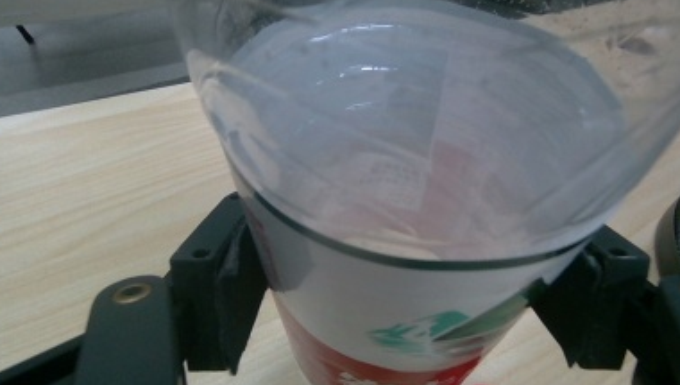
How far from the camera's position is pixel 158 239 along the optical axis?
0.636ft

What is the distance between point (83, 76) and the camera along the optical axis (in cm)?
132.4

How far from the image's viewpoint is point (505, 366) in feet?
0.533

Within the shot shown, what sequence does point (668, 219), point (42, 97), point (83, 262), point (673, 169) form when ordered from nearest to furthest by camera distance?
1. point (83, 262)
2. point (668, 219)
3. point (673, 169)
4. point (42, 97)

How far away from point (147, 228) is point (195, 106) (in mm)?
100

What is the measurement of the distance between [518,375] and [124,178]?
0.719ft

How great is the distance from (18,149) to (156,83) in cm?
124.3

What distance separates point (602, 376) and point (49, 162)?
29.7 centimetres

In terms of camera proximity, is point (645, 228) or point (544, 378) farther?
point (645, 228)

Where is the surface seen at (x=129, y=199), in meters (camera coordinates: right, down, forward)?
(-0.111, 0.004, 0.208)

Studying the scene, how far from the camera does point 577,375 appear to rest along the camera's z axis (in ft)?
0.530

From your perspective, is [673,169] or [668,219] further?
[673,169]

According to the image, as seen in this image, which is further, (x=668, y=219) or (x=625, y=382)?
(x=668, y=219)

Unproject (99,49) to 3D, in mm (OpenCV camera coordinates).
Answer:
(-879, -524, 1431)

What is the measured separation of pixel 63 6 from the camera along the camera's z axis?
110.2 centimetres

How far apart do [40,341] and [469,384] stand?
17.4 cm

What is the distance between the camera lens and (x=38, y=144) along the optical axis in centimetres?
22.9

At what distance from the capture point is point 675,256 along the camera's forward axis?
0.190 m

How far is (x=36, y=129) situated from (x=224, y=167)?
117mm

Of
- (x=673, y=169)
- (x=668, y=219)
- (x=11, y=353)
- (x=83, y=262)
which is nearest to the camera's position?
(x=11, y=353)

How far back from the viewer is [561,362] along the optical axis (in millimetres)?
165

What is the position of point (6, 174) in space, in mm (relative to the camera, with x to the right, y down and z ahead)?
(-179, -10, 213)

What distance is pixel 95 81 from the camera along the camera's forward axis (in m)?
1.312
